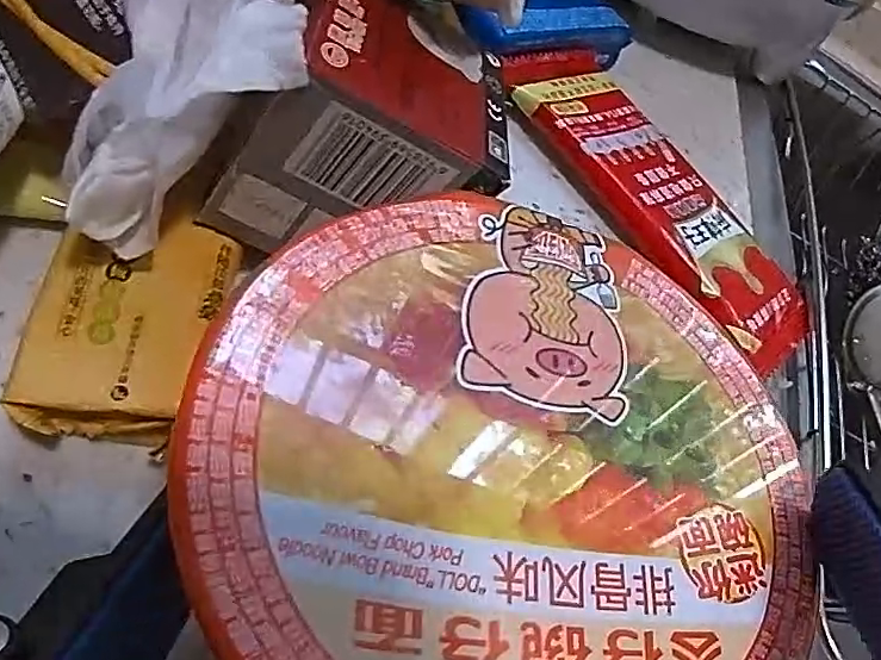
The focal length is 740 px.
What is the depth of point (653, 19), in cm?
35.9
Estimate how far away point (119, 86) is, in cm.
12.7
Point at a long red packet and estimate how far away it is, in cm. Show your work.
Pixel: (605, 141)
Opposite edges: (553, 77), (788, 353)
Apparent span = √((788 − 553)² + (353 − 77)²) = 362 px
Real span ≈ 12.7 cm
Depth = focal length × real span ÷ apparent span = 740 × 12.7 ÷ 362 = 26.0 cm
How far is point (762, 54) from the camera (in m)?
0.36
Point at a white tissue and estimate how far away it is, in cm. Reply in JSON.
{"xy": [213, 32], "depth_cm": 12.2}
